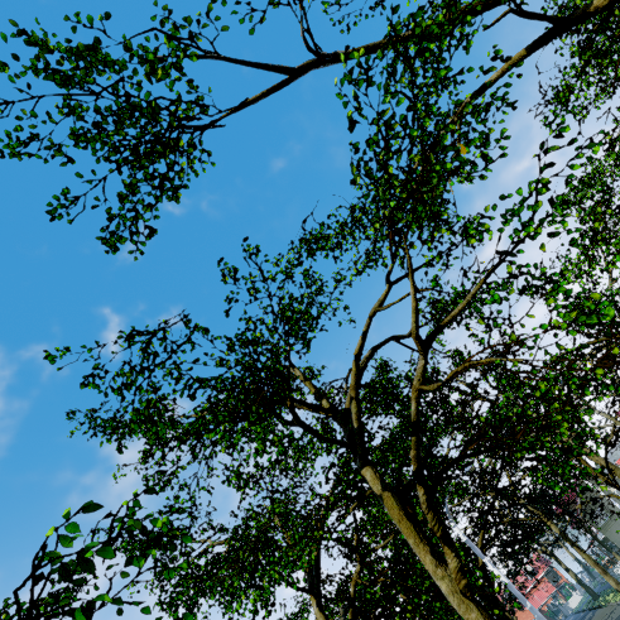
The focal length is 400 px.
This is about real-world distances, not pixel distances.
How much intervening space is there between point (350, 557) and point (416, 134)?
57.9ft

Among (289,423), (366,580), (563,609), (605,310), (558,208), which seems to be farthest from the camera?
(563,609)

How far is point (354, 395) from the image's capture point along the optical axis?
34.7 ft

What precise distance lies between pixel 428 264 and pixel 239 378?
15.9ft

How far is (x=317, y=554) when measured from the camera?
15.1 meters

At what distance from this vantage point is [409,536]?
26.9 ft

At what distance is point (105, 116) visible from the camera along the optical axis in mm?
8280

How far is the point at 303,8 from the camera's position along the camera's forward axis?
6.95 metres

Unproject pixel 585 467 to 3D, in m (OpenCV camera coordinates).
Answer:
(6.54, 3.76, 9.41)

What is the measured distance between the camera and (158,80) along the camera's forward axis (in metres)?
6.37

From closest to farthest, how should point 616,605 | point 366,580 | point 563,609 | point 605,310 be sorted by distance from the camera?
point 605,310
point 366,580
point 616,605
point 563,609

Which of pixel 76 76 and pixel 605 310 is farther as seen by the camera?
pixel 76 76

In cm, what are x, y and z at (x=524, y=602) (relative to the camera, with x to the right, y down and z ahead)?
(773, 1055, 1413)

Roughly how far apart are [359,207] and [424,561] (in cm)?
933

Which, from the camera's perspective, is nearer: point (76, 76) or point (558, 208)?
point (558, 208)

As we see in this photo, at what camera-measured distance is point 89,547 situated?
1369 millimetres

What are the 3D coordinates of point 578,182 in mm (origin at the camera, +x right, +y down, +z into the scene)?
(16031, -7520, 24114)

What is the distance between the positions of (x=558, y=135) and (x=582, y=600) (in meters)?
84.3

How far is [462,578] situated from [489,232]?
6397mm

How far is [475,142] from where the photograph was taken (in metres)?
6.54

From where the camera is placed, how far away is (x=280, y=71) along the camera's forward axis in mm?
7876

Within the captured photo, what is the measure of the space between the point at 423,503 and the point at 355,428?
100 inches

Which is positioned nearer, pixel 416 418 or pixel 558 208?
pixel 558 208
